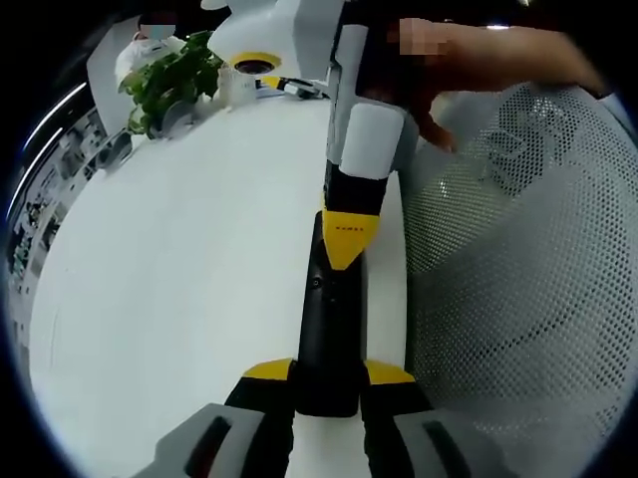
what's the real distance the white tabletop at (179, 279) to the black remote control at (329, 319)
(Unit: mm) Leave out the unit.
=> 138
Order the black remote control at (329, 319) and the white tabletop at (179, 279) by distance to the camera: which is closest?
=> black remote control
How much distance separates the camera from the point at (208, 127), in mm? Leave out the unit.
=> 339
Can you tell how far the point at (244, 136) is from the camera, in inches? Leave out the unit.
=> 11.3
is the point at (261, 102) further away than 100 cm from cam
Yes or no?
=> no
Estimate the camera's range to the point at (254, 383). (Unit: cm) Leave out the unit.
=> 7.5
